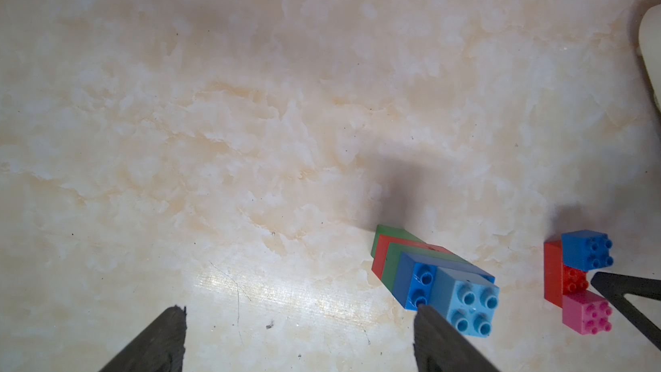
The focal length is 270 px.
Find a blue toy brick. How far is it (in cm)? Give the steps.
Pixel: (586, 245)
Edge pixels: (586, 230), (588, 270)
Size in pixels = √((588 − 586)² + (270 − 230)²) = 40 px
Actual size ≈ 3.8 cm
Distance from the camera = focal length × actual size / size in pixels = 270 × 3.8 / 40 = 25.6 cm
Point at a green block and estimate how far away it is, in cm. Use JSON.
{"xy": [396, 248], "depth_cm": 20.8}
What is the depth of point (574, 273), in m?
0.290
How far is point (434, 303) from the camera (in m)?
0.178
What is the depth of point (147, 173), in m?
0.244
